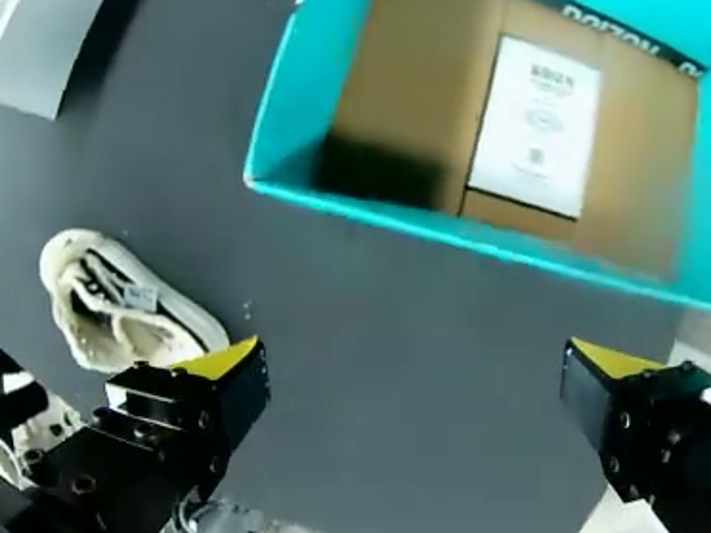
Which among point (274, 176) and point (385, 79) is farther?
point (385, 79)

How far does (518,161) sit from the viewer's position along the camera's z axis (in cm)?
34.7

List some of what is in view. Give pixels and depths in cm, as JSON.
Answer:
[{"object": "white label", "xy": [536, 127], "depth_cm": 34.1}]

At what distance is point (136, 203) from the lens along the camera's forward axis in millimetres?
402

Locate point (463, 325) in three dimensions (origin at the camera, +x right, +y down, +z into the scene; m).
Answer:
(0.100, 0.058, 0.371)

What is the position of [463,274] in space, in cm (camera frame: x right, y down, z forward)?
(9.9, 0.8, 36.6)

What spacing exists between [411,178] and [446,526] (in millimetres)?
401

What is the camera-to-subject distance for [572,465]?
1.236 feet

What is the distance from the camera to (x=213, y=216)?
39.1 centimetres

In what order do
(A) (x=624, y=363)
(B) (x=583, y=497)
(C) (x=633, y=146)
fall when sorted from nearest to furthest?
(A) (x=624, y=363), (C) (x=633, y=146), (B) (x=583, y=497)

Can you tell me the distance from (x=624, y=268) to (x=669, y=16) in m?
0.262

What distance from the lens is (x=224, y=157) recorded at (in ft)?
1.258

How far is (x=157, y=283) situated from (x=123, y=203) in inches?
4.02

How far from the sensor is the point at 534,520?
39.2 centimetres

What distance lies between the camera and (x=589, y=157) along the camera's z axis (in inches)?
13.20

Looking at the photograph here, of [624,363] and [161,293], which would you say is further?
[161,293]

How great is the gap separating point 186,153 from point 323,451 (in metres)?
0.343

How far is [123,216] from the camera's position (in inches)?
15.98
